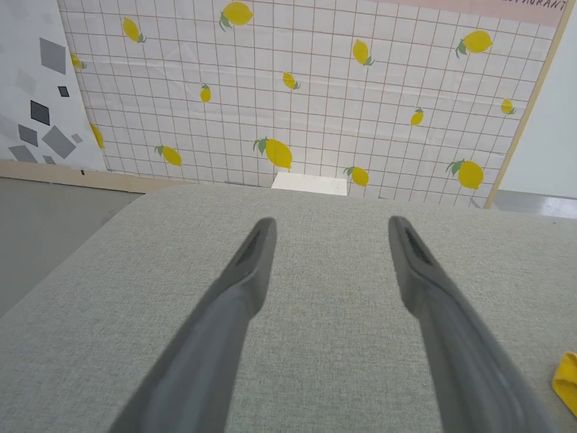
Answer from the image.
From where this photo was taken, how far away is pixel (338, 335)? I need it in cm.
22.2 centimeters
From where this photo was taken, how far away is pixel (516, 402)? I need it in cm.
5.1 centimeters
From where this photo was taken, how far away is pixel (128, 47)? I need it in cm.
80.2 centimeters
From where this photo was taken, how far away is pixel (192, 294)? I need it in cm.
26.2 centimeters
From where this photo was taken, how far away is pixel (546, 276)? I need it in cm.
26.6 centimeters
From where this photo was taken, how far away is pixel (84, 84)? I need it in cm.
88.3 centimeters
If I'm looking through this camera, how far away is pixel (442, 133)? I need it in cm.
79.2 centimeters
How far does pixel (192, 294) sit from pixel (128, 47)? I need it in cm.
82.5 centimeters
